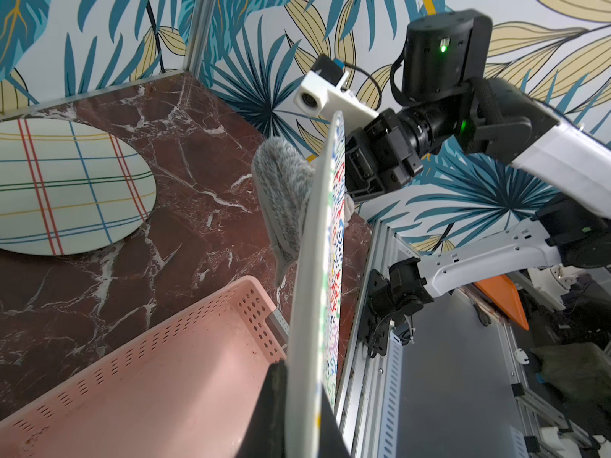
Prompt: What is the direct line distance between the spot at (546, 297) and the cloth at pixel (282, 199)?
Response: Best guess: 1.407 m.

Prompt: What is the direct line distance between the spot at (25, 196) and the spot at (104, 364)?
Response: Best guess: 0.281 m.

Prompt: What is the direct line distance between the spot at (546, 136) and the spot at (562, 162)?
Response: Best guess: 0.049 m.

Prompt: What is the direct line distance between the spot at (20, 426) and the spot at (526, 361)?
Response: Best guess: 1.137 m.

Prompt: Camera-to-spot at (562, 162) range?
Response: Roughly 0.308 m from the viewpoint.

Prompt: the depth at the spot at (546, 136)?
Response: 0.284 m or so.

